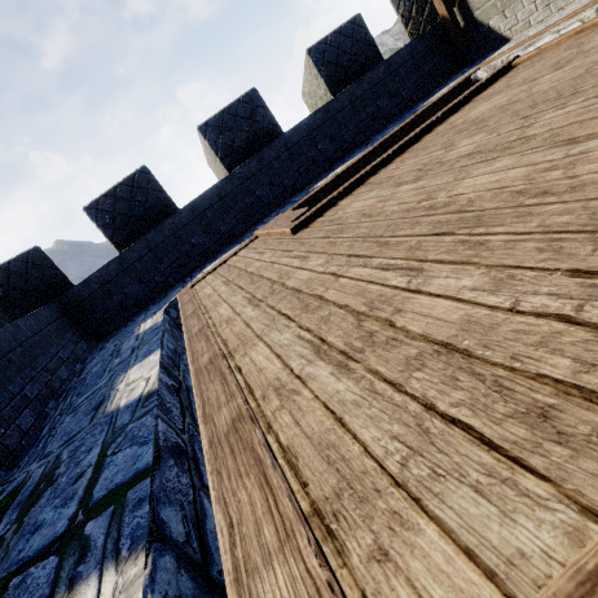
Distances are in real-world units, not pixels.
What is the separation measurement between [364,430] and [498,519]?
44cm

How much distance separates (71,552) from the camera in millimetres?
1500

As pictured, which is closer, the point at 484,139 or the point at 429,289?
the point at 429,289

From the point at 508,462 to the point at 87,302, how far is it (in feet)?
24.8

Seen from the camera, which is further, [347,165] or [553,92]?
[347,165]

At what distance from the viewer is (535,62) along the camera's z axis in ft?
14.1

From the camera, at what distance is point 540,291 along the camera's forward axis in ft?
3.89

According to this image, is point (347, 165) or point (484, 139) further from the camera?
point (347, 165)

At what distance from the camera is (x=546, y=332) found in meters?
1.04

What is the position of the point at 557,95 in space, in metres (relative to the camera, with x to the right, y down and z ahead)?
(1.68, -1.33, 2.83)

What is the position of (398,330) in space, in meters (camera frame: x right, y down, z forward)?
(0.35, 0.12, 1.48)

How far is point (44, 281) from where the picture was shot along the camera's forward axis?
7.26 meters

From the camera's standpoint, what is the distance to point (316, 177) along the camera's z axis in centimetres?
811

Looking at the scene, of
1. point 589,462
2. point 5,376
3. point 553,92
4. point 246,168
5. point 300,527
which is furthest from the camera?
point 246,168

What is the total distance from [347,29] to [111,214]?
5.67 metres

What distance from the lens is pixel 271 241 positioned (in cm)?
502

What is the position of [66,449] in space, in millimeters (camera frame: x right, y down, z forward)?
(-1587, 1029, 2728)

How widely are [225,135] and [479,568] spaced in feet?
26.5

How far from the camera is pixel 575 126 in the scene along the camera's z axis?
213 centimetres

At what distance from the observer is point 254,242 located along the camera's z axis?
5.89 metres

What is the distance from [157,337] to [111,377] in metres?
0.59

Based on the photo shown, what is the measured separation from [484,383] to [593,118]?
1.78 metres

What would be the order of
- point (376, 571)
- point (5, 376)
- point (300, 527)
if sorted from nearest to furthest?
point (376, 571) → point (300, 527) → point (5, 376)
